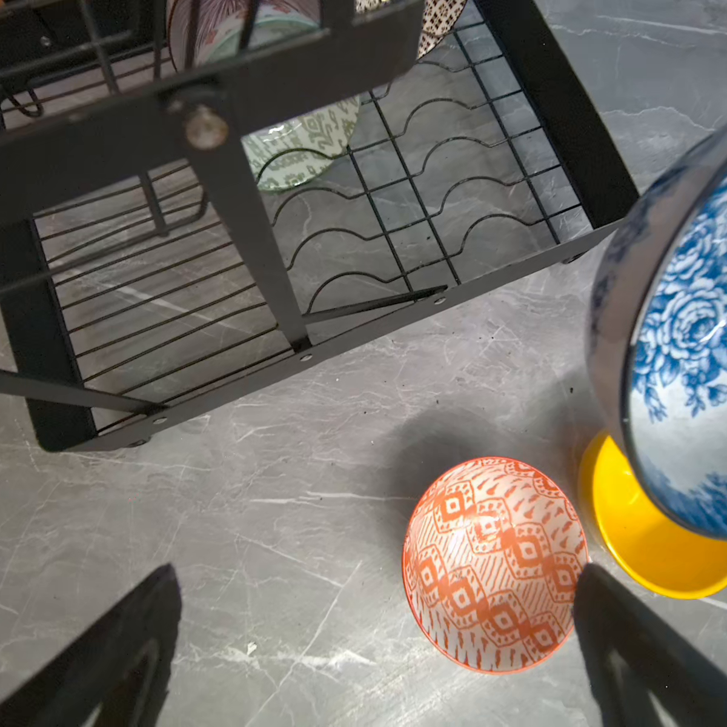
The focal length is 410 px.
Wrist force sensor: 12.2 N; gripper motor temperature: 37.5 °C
What's the approach-axis offset to the dish rack near (x=561, y=107) from the fingertips, in cm? Reply in plain English.
=> It's 29.7 centimeters.
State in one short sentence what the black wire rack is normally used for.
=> It is normally used for holding dishes while they drain and dry.
According to the camera on the gripper, do we move up or down to point at the dish rack near (x=561, y=107)? Reply in plain English.
=> Up from the camera's view.
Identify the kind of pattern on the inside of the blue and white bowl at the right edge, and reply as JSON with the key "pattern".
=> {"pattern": "floral"}
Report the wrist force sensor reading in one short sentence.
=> The wrist force sensor reads 12.2 N.
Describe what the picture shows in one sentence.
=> A black wire dish rack holding a few patterned dishes stands on a grey marbled surface, with an orange-and-white patterned bowl, a yellow dish and a blue floral bowl nearby, and dark gripper fingers at the bottom edge.
